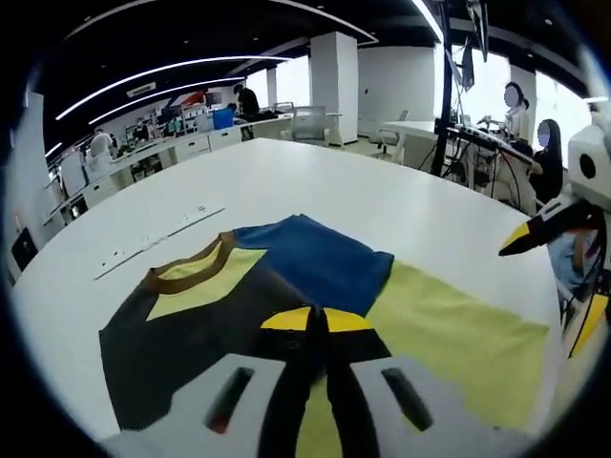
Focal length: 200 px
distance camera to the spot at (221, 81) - 16 feet.
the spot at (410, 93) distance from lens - 11 feet.
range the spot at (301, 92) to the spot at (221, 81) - 10 feet.
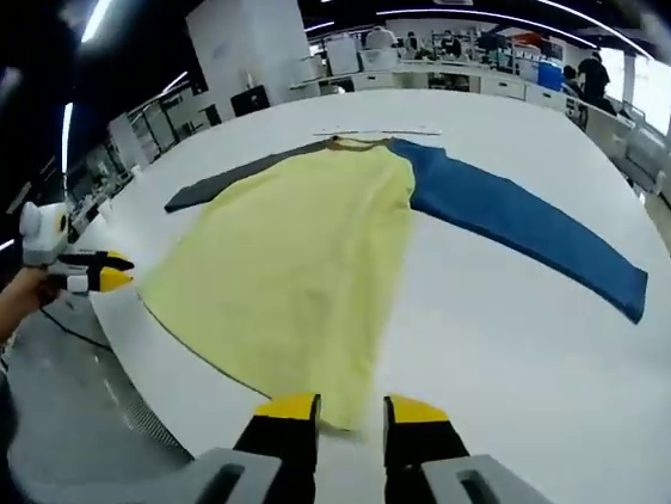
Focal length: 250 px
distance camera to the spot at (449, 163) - 1 foot.
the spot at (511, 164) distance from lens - 1 foot.
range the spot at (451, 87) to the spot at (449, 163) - 15 feet.
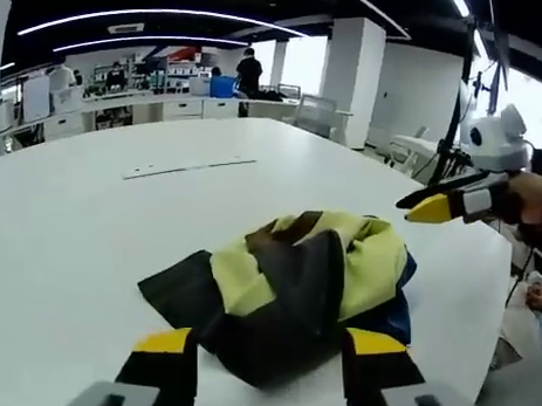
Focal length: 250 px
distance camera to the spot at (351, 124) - 14 feet.
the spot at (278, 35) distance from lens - 19 feet.
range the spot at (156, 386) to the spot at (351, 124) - 15 feet.
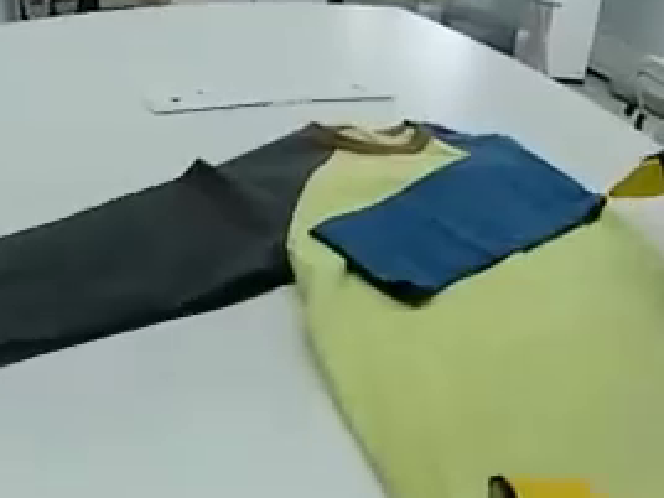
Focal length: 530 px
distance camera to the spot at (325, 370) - 1 foot.
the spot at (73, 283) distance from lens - 1 foot.
